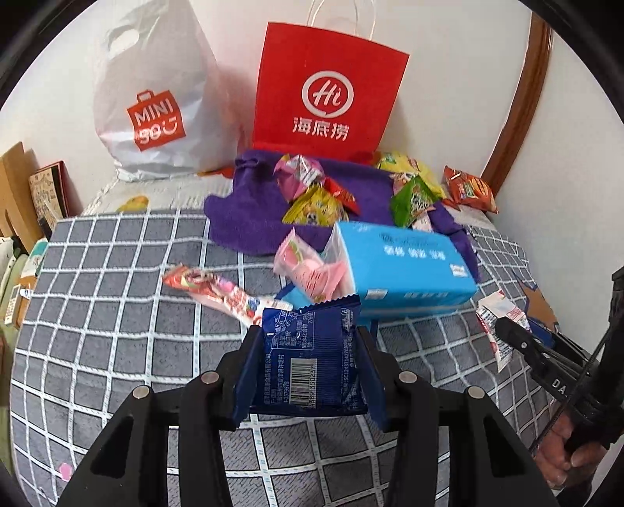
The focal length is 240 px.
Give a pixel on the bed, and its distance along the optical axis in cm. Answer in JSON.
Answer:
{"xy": [116, 273], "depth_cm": 20.2}

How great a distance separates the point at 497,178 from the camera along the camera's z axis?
0.538 metres

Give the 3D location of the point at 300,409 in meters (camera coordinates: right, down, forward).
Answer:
(-0.004, 0.061, 0.094)

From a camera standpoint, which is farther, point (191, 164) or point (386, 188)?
point (386, 188)

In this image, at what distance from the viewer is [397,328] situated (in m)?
0.229

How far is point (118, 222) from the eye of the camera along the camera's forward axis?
0.233 meters

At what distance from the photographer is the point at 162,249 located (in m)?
0.236

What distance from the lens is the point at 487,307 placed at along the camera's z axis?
0.187 meters

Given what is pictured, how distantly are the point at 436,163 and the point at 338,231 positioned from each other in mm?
521

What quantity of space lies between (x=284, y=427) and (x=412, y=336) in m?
0.154

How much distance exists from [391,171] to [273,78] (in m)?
0.278

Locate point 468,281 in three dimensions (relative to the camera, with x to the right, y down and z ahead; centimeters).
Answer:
(17.3, 1.1, 21.7)

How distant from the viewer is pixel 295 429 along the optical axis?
14.8 centimetres

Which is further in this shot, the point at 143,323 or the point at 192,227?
the point at 192,227

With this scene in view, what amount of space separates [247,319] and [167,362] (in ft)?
0.263

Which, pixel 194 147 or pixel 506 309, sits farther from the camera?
pixel 194 147

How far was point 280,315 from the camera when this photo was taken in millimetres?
118

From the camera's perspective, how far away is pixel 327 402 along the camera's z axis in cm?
9.5
